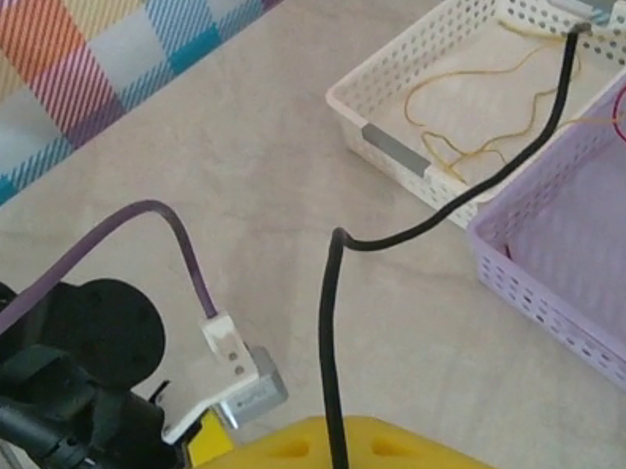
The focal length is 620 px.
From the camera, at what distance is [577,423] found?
1.596 ft

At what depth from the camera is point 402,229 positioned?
2.020 ft

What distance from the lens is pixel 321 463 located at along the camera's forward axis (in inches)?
3.08

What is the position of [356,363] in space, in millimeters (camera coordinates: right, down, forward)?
(39, 114, 548)

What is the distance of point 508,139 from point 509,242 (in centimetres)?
12.7

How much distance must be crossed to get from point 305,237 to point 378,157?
10.9 centimetres

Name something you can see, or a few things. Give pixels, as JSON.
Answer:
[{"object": "held black cable", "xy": [328, 311]}]

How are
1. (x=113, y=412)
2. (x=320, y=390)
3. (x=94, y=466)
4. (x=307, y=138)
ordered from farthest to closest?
(x=307, y=138), (x=320, y=390), (x=94, y=466), (x=113, y=412)

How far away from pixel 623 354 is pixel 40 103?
68.6 centimetres

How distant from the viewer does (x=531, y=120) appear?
0.655 m

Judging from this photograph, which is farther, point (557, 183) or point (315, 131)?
point (315, 131)

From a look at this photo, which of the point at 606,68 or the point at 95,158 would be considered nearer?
the point at 606,68

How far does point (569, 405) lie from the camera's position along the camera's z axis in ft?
1.624

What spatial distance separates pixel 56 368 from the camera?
0.989 feet

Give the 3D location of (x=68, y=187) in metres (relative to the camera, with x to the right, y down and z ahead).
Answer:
(-0.285, -0.056, 0.731)

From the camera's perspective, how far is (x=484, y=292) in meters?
0.561

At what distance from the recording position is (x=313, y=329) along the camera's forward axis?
574mm

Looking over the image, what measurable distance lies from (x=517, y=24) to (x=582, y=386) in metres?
0.441
